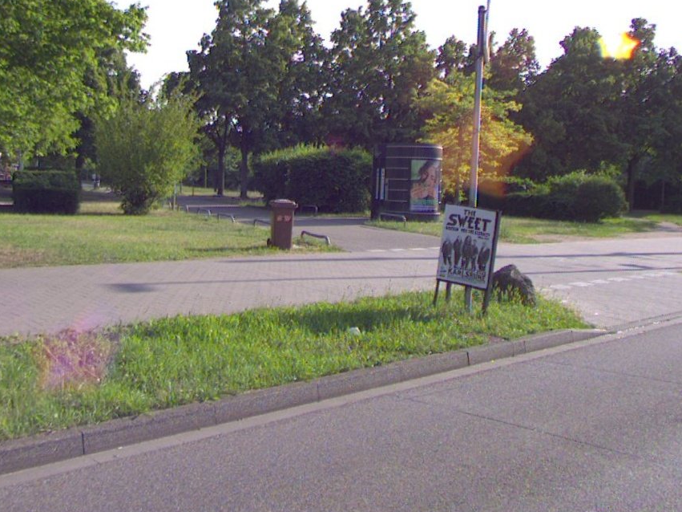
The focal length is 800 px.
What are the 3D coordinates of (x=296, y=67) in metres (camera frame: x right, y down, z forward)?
(-2.73, -11.08, 48.28)

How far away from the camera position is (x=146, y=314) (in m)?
7.61

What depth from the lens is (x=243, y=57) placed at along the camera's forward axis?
1819 inches

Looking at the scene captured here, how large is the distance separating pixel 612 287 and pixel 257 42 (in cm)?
3870

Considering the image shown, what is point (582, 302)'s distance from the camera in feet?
36.6

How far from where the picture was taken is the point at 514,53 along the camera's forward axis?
54965 mm

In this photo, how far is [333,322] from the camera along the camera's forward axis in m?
7.95

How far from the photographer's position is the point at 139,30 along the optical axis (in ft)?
41.3

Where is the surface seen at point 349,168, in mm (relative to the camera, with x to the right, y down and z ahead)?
(326, -3387, 32460)

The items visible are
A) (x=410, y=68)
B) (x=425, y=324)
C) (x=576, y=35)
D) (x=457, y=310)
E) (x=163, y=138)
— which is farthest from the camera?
(x=576, y=35)

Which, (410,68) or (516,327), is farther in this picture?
(410,68)

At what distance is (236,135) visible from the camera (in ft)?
156

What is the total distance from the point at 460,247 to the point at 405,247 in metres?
7.13

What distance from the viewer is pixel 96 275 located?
391 inches

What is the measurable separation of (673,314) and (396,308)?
427 cm

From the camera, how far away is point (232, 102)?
48873 millimetres

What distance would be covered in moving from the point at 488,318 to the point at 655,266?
863 cm

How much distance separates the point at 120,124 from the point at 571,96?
3629cm

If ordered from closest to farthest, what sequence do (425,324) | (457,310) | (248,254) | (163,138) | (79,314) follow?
(79,314) < (425,324) < (457,310) < (248,254) < (163,138)

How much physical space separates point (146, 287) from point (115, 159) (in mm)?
18777

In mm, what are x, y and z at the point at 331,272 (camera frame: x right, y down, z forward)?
(-160, 225, 11944)

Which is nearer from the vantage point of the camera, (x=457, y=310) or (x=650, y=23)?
(x=457, y=310)

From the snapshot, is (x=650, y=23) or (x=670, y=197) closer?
(x=650, y=23)
